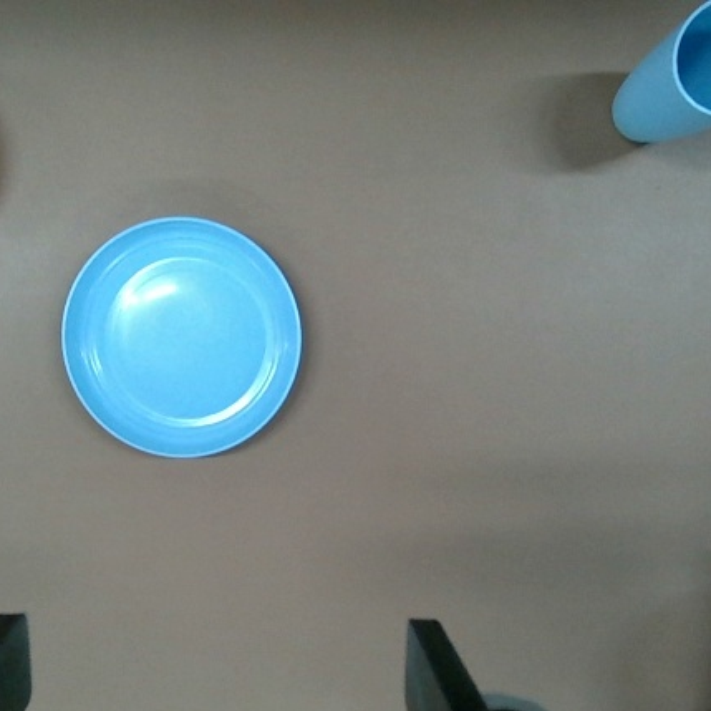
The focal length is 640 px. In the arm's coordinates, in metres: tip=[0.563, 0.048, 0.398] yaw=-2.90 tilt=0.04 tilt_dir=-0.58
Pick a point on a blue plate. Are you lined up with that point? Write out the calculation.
Blue plate: at (183, 330)
Where the gripper would land: (263, 431)
Error right in the image ≈ -0.067 m
Error up in the image ≈ 0.088 m
Image right, in the arm's axes = (cos(yaw), sin(yaw)) = (cos(-2.90), sin(-2.90)) = (-0.971, -0.239)
Image up, in the arm's axes = (-sin(yaw), cos(yaw)) = (0.239, -0.971)
Move = error right * image right + error up * image up = -0.067 * (-0.971, -0.239) + 0.088 * (0.239, -0.971) = (0.086, -0.069) m
Target = tip + move = (0.563, 0.048) + (0.086, -0.069) = (0.649, -0.021) m
Length of the move = sqrt(0.086^2 + (-0.069)^2) = 0.110 m
Lined up (within 0.02 m)? 0.110 >= 0.02, so no
